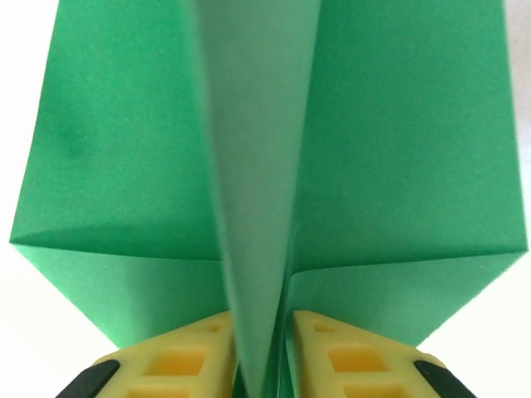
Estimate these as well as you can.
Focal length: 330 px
Input: to point at the green sheet at (259, 159) how must the gripper move in left right and up down
Output: 0.2 centimeters left, 4.6 centimeters up
Input: Quick one: depth of the green sheet at (259, 159)?
Output: 8.4 centimeters
